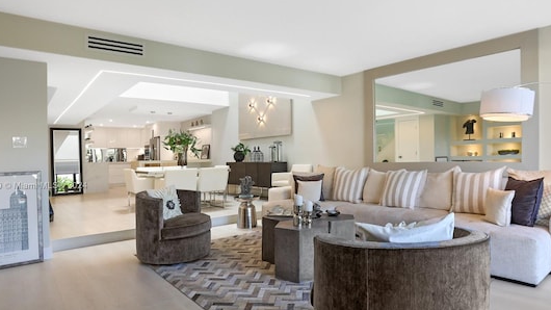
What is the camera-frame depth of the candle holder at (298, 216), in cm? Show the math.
Edges: (298, 205), (298, 227)
Real size across the line of sight ≈ 21.4 cm
Apparent size = 227 - 205 = 22 px
Focal length ≈ 370 px
Distance = focal length · real size / apparent size = 370 · 21.4 / 22 = 359.9 cm
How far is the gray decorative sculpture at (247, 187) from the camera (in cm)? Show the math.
Edges: (247, 175), (246, 198)
Real size across the line of sight ≈ 38.7 cm
Apparent size = √((247 - 246)² + (198 - 175)²) = 23 px
Distance = focal length · real size / apparent size = 370 · 38.7 / 23 = 622.6 cm
